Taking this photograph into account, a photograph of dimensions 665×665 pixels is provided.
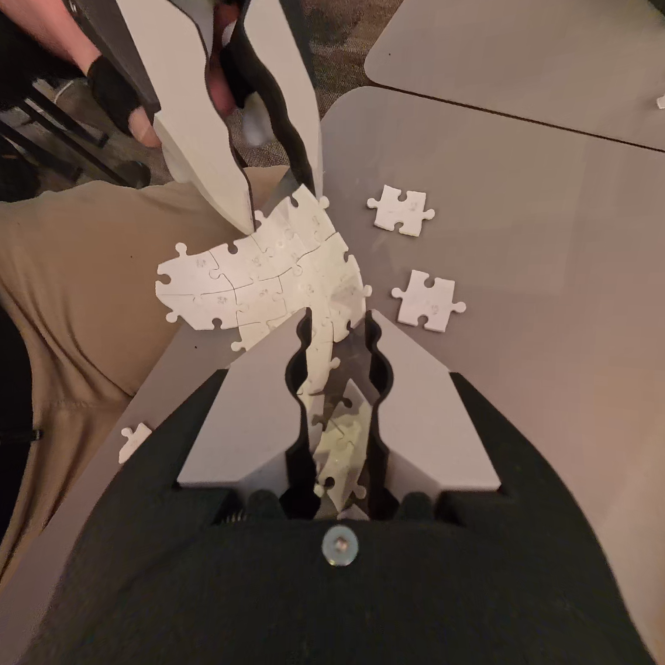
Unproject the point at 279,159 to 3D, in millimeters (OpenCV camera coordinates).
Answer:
(-202, -663, 1163)

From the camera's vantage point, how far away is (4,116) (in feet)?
5.324

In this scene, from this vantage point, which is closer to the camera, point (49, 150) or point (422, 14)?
point (422, 14)

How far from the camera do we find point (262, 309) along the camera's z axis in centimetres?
18.0

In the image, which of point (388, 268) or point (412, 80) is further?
point (412, 80)

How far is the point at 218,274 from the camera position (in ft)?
0.581

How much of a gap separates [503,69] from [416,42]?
7.0 centimetres

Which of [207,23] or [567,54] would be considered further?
[567,54]

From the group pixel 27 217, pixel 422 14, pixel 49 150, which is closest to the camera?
pixel 422 14

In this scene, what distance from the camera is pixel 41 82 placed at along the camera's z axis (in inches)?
68.00

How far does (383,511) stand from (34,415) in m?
0.288

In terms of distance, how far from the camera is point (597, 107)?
0.564ft

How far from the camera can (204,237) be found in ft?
0.941

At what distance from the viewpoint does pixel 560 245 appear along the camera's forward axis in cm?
14.8

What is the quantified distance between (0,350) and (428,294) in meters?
0.325

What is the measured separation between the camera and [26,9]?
0.151 m

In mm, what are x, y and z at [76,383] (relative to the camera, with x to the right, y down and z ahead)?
(-234, 47, 277)

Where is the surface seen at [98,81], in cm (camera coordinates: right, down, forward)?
(-10.6, -11.4, 14.0)

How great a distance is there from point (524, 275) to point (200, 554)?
0.556 ft

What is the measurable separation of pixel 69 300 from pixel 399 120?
315 mm

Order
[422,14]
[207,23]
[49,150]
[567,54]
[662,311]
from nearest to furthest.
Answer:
[662,311]
[207,23]
[567,54]
[422,14]
[49,150]

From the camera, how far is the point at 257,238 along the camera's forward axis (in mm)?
175

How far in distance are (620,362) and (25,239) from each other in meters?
0.444
